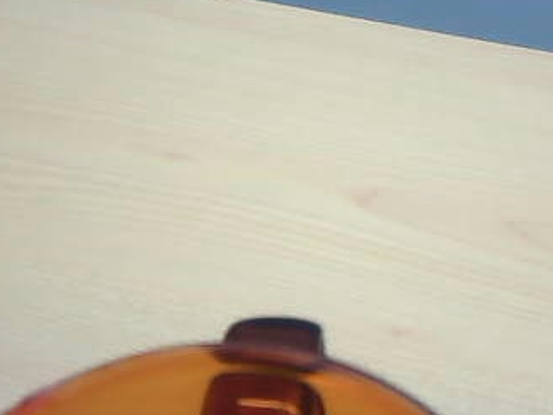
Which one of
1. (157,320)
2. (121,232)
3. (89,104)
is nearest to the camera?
(157,320)

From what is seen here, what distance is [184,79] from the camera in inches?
16.82

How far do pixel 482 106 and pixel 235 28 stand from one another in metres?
0.161

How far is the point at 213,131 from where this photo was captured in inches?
15.24

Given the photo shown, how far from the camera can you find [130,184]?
34.8 cm

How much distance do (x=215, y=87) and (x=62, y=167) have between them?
103 mm

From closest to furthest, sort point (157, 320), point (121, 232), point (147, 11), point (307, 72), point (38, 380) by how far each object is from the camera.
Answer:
point (38, 380) < point (157, 320) < point (121, 232) < point (307, 72) < point (147, 11)

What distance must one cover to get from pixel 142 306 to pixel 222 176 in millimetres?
89

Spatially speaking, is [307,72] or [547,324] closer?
[547,324]

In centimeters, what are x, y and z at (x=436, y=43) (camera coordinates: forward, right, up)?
(48.1, 10.0, 10.3)

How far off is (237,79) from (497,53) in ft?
0.546

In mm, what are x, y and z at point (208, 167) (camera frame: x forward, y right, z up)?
(361, -31, 19)

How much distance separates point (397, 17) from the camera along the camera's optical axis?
1.629 feet

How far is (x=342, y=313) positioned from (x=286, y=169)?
9.7cm

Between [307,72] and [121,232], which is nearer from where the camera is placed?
[121,232]

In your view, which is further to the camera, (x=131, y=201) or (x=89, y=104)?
(x=89, y=104)

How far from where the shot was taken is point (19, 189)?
341mm

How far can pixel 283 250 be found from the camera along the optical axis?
1.037 feet

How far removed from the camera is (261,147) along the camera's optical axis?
14.87 inches

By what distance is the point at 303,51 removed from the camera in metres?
0.462

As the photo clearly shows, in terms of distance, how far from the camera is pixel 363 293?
0.298 metres

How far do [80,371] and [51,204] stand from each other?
0.095m

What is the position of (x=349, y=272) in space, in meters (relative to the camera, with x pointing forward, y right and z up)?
(0.307, 0.029, -0.026)
